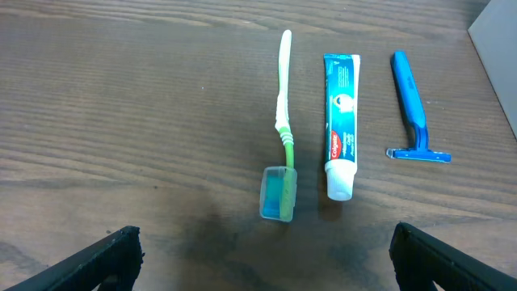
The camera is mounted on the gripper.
Should a gripper that must stay clear of the toothbrush at (282, 121) avoid moving right from the blue razor at (412, 105), as seen by the camera? Answer: no
Suppose the blue razor at (412, 105) and the toothbrush at (282, 121) swapped spots. In the image, which side of the blue razor at (412, 105) would the toothbrush at (282, 121) then be on: left or right? Answer: right
